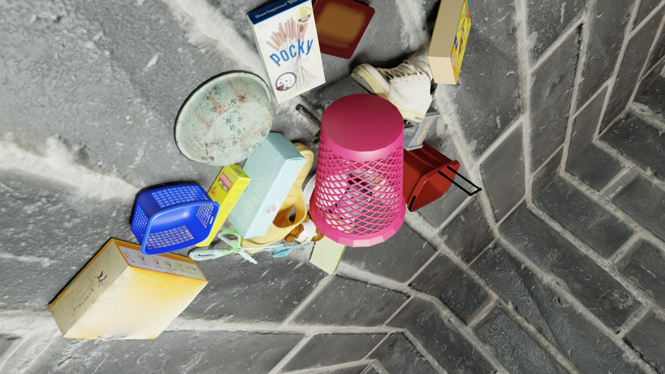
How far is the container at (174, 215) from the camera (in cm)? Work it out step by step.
Edges: (131, 219), (215, 219)
Real size parallel to the image plane ~ 12.6 cm
Size in pixels = 215 - 131 = 84 px
Focal length ~ 480 px
Depth = focal length * real size / size in pixels = 480 * 12.6 / 84 = 72.0 cm
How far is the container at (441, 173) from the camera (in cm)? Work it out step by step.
Edges: (407, 208), (481, 188)
Real size parallel to the image plane ~ 18.1 cm
Size in pixels = sqrt((481 - 407)**2 + (208 - 188)**2) = 77 px
Depth = focal length * real size / size in pixels = 480 * 18.1 / 77 = 112.8 cm
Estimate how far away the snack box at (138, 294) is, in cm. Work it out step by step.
Edges: (63, 289), (202, 289)
Real size parallel to the image plane ~ 22.5 cm
Size in pixels = 202 - 63 = 139 px
Depth = focal length * real size / size in pixels = 480 * 22.5 / 139 = 77.7 cm
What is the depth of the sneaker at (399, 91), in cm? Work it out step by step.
Edges: (351, 77), (432, 77)
Real size parallel to the image plane ~ 14.5 cm
Size in pixels = 432 - 351 = 81 px
Depth = focal length * real size / size in pixels = 480 * 14.5 / 81 = 85.9 cm
